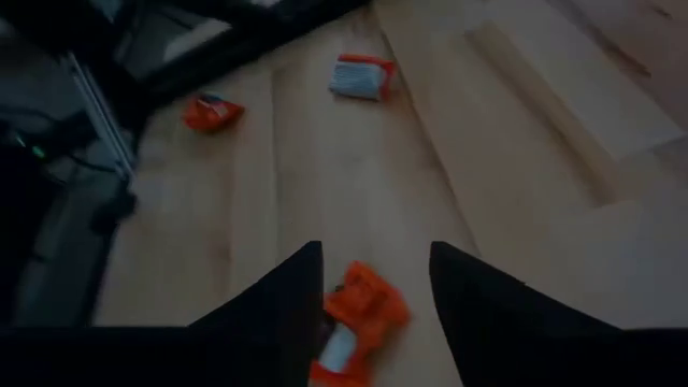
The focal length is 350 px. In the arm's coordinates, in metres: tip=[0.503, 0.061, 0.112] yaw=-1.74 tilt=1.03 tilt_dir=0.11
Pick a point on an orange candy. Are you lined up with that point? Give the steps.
Orange candy: at (360, 317)
Where the gripper would land, going straight down: (450, 337)
Error right in the picture ~ -0.045 m
Error up in the picture ~ 0.011 m
Picture right, in the arm's axes = (cos(yaw), sin(yaw)) = (cos(-1.74), sin(-1.74)) = (-0.168, -0.986)
Picture up, in the arm's axes = (-sin(yaw), cos(yaw)) = (0.986, -0.168)
Move = error right * picture right + error up * picture up = -0.045 * (-0.168, -0.986) + 0.011 * (0.986, -0.168) = (0.018, 0.043) m
New position = tip + move = (0.503, 0.061) + (0.018, 0.043) = (0.521, 0.104) m
Distance to move = sqrt(0.018**2 + 0.043**2) = 0.047 m
Lined up (within 0.02 m)? 0.047 >= 0.02, so no
